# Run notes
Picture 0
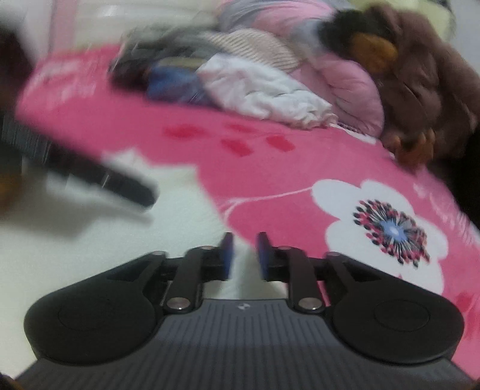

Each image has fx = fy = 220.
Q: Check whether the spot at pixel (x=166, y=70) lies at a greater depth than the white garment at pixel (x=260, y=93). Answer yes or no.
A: no
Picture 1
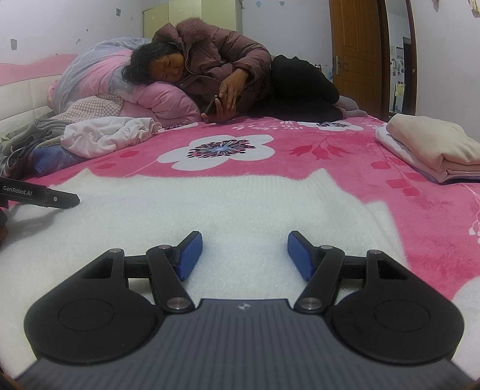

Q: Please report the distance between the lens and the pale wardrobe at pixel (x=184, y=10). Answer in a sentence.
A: It's 1741 millimeters away.
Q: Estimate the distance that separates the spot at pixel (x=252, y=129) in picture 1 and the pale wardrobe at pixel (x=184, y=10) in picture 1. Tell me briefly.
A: 2103 millimeters or so.
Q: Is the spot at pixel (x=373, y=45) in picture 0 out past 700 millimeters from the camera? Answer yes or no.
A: no
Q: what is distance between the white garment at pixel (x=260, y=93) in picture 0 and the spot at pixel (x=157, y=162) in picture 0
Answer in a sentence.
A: I'd say 295 millimeters.
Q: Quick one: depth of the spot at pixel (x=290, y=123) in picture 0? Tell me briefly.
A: About 443 millimeters.
